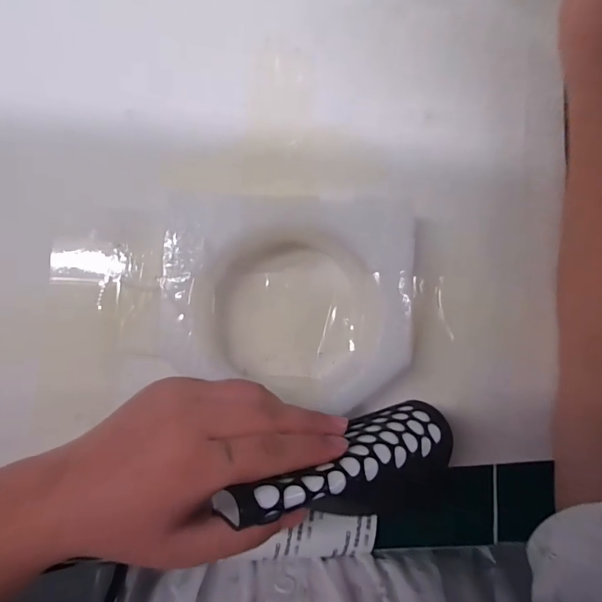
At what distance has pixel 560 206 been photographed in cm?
29.9

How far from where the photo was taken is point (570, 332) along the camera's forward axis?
28.3cm

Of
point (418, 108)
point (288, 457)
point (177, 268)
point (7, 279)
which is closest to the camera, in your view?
point (288, 457)

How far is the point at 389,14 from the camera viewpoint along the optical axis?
11.81 inches

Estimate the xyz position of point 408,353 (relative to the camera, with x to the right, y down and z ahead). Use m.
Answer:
(0.064, 0.032, 0.248)

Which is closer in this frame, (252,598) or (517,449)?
(252,598)

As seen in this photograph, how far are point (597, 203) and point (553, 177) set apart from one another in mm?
34

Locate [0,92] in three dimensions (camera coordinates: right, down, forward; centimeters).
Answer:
(-25.1, -17.4, 34.5)

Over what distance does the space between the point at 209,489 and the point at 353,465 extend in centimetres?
6.6

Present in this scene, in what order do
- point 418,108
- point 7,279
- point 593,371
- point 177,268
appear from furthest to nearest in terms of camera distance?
point 7,279
point 418,108
point 593,371
point 177,268

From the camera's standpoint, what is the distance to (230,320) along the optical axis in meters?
0.269

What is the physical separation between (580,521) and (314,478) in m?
0.140

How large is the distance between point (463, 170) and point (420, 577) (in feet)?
0.867

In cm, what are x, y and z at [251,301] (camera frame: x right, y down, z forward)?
(-3.3, 0.0, 27.3)

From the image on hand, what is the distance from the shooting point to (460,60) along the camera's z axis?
30.8cm

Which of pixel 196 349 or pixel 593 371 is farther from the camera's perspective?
pixel 593 371

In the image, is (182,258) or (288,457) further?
(182,258)

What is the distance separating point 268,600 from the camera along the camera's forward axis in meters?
0.233

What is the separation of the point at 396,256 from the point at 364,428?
103 mm

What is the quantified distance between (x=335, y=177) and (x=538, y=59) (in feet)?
0.595

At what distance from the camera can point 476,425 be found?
282mm

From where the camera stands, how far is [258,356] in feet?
0.895

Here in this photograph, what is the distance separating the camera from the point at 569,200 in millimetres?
297
